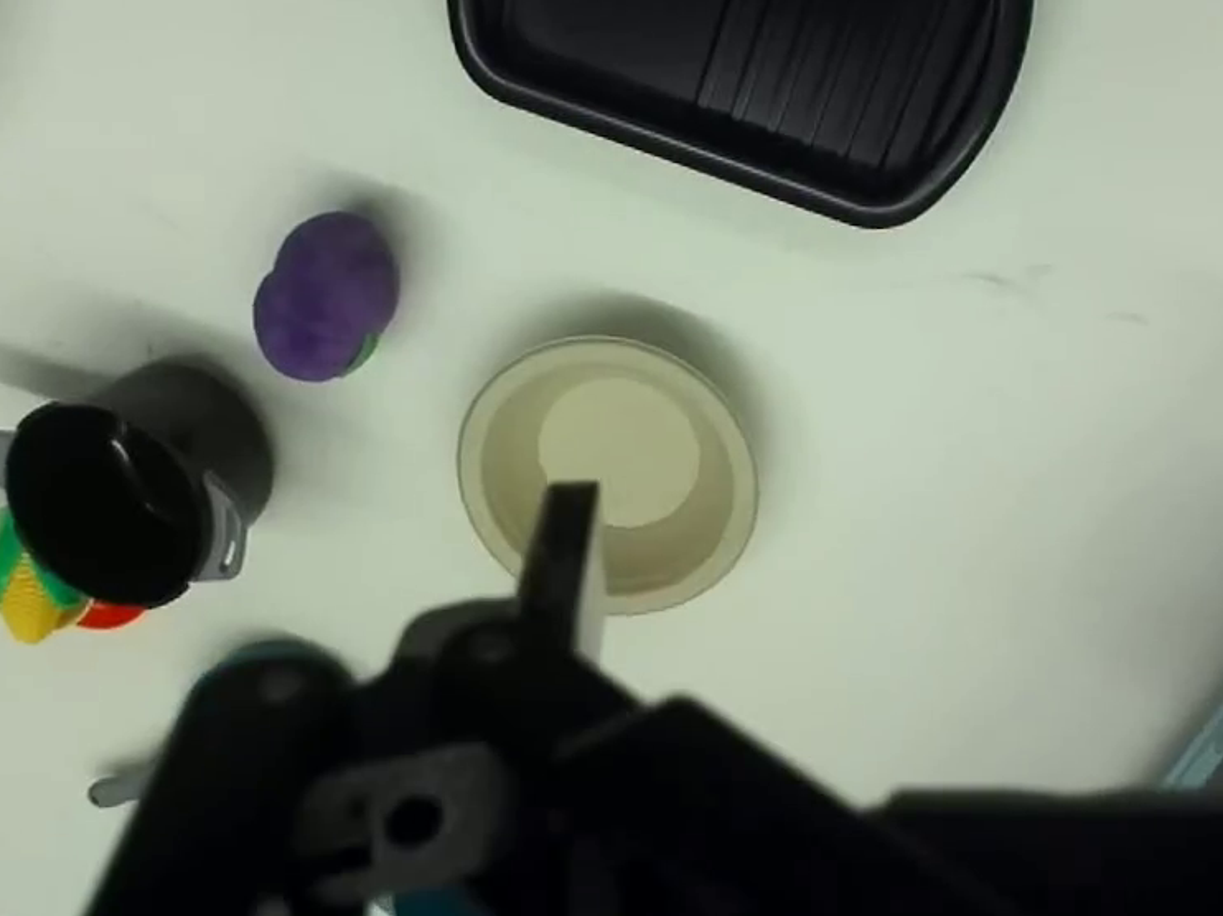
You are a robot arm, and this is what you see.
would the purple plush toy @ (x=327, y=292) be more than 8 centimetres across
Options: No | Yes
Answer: No
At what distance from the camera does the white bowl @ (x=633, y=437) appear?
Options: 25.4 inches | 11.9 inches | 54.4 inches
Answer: 25.4 inches
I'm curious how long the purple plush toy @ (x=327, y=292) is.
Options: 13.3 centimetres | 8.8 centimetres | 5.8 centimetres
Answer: 8.8 centimetres
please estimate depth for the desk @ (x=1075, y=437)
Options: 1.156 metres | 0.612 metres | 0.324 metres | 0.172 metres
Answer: 0.612 metres
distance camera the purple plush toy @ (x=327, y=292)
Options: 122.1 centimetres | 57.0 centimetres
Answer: 57.0 centimetres
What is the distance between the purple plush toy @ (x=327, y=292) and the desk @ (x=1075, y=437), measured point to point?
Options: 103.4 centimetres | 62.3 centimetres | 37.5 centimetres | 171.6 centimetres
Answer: 37.5 centimetres
